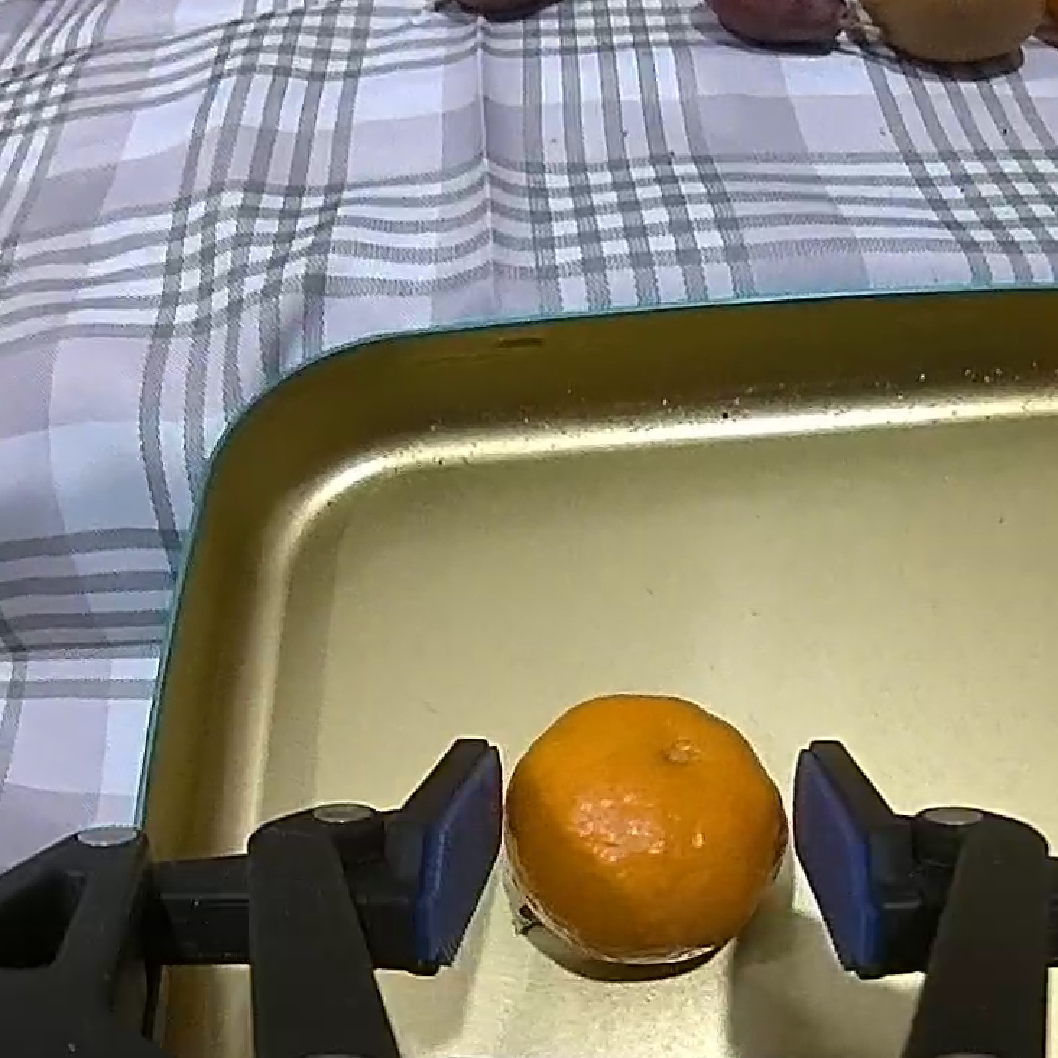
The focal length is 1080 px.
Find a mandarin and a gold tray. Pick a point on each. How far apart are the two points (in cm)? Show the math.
Mandarin: at (645, 827), depth ~ 15.1 cm
Gold tray: at (937, 470), depth ~ 23.4 cm
Offset across the image ~ 8.5 cm
Depth offset = 23.4 - 15.1 = 8.3 cm
Distance = sqrt(offset across the image**2 + depth offset**2) = sqrt(8.5**2 + 8.3**2) = 11.9 cm
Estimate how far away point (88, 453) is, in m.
0.222
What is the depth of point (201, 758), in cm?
18.3
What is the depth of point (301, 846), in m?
0.092
